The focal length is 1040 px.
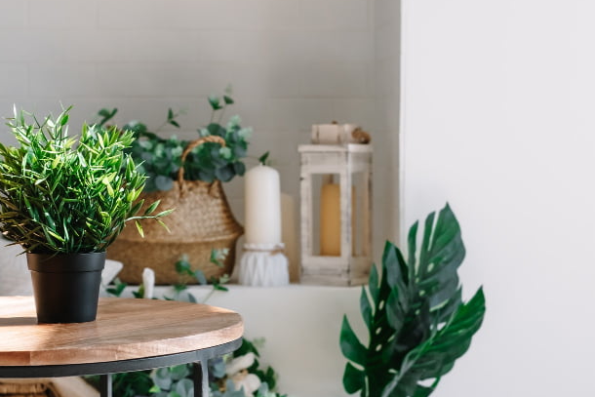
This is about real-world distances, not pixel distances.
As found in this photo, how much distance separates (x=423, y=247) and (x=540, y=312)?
48 cm

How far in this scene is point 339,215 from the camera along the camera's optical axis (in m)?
3.27

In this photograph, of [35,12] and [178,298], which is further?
[35,12]

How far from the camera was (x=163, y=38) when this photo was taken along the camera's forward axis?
3.61 meters

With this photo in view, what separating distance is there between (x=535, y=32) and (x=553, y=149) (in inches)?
14.1

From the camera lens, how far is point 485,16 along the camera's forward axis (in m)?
3.18

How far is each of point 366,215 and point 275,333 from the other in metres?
0.48

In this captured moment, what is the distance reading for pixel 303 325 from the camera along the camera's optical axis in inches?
126

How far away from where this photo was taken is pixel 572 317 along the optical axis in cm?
322

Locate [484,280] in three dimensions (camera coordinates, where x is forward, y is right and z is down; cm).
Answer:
(319, 57, 25)

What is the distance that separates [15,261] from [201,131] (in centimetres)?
70

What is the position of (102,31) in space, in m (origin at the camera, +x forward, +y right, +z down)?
(3.60, -0.68, -0.58)

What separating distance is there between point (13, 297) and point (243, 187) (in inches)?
69.8

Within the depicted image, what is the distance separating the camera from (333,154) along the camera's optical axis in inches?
127

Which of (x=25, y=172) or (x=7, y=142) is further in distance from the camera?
(x=7, y=142)

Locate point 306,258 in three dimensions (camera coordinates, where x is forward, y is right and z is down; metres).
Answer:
(3.28, 0.03, 0.19)

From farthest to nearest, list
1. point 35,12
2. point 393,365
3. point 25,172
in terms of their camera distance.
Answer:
1. point 35,12
2. point 393,365
3. point 25,172

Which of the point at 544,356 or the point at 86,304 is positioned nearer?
the point at 86,304

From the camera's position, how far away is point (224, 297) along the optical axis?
317cm

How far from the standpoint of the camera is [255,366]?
3083 mm

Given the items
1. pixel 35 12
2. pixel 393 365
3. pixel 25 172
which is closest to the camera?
pixel 25 172

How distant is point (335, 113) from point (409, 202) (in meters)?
0.61

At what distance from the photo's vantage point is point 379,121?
139 inches
